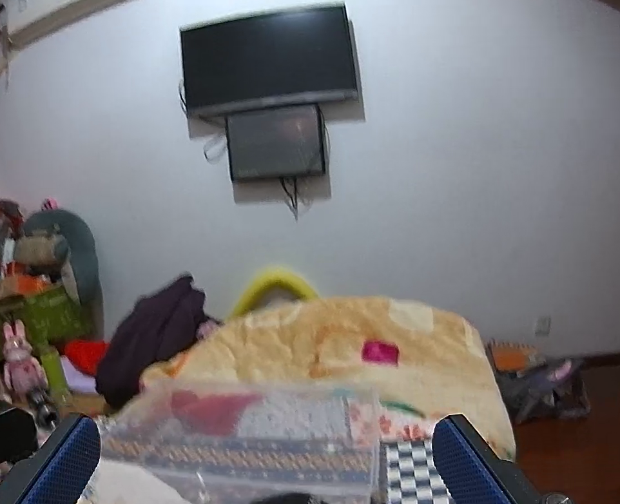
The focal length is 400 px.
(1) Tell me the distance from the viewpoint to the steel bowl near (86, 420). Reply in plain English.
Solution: I can't tell, because I don't see any steel bowl.
(2) What is the depth value of the TV near (269, 55)? Reply in plain English.
Solution: I'd estimate 1.56 meters.
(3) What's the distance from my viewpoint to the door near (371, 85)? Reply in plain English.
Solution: I don't see a door.
